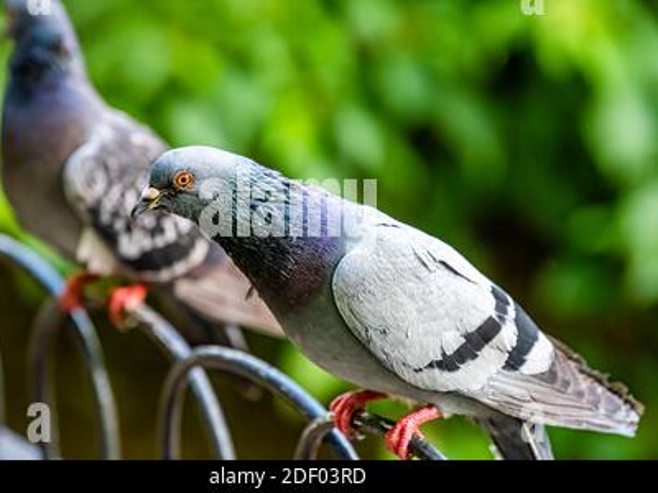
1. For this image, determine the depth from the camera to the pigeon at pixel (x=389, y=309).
About 110.8 cm.
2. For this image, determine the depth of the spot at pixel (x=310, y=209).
About 107.3 cm.
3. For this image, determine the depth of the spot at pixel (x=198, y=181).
About 103.9 cm.
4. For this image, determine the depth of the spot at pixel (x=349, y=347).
About 112.6 cm.
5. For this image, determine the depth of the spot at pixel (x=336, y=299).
About 111.3 cm.
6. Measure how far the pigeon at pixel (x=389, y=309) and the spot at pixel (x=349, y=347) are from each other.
About 3.5 cm.
